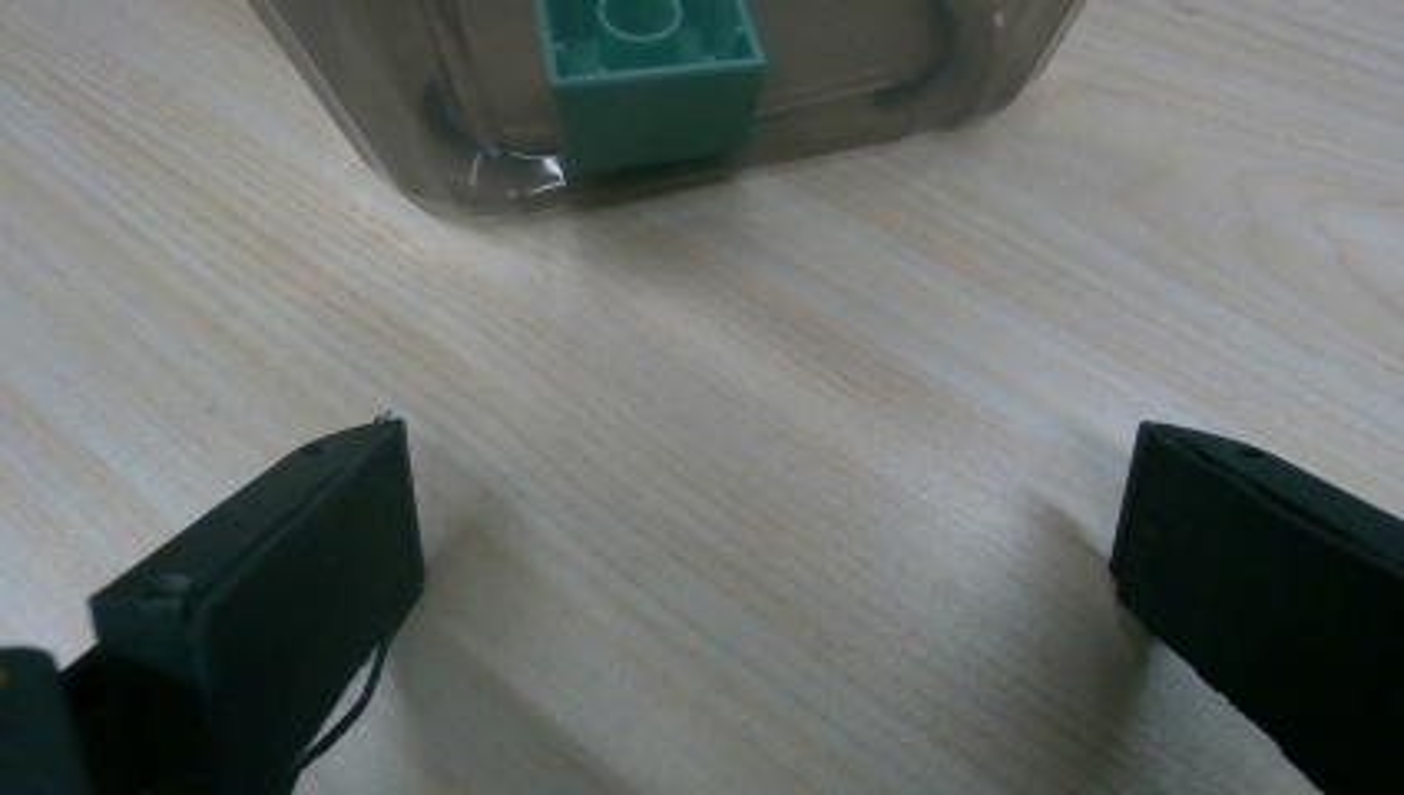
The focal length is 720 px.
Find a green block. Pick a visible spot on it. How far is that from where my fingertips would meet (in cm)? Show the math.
Where the fingertips would meet: at (757, 439), depth ≈ 11.2 cm
Green block: at (650, 77), depth ≈ 10.3 cm
Ahead = object depth − fingertip depth = 10.3 − 11.2 = -0.9 cm
Right of the fingertips ≈ -1.6 cm
Down from the fingertips ≈ -5.2 cm
Distance = √(ahead² + right² + down²) = √((-0.9)² + (-1.6)² + (-5.2)²) = 5.5 cm
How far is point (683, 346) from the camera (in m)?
0.113
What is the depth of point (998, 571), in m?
0.097
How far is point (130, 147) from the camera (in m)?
0.133
